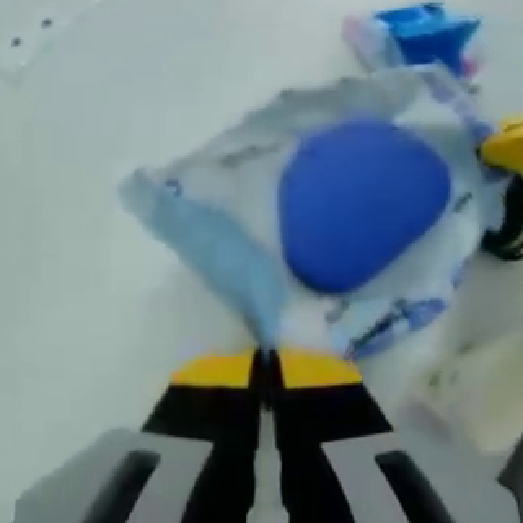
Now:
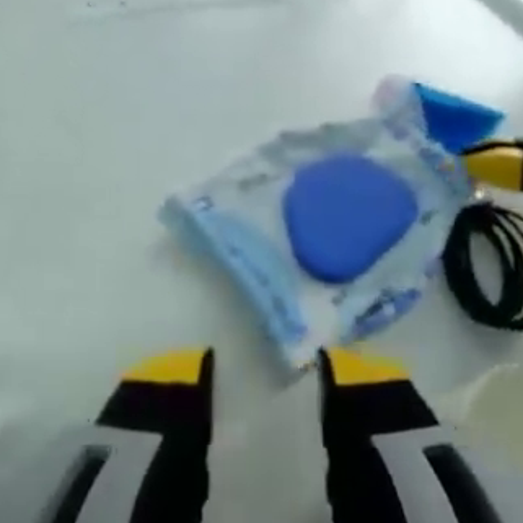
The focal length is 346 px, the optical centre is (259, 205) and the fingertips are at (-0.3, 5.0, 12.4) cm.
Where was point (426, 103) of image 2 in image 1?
[402, 41]
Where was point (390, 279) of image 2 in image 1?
[405, 287]
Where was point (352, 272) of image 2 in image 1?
[358, 278]
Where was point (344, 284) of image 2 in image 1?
[345, 293]
